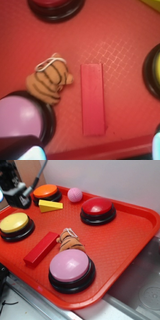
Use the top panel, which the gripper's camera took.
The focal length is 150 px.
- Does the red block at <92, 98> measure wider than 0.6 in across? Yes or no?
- yes
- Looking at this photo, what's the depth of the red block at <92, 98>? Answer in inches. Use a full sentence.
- The distance between the lens and the red block at <92, 98> is 7.8 in.
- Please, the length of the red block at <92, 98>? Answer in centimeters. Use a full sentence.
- From one end to the other, the red block at <92, 98> is roughly 9.6 cm.
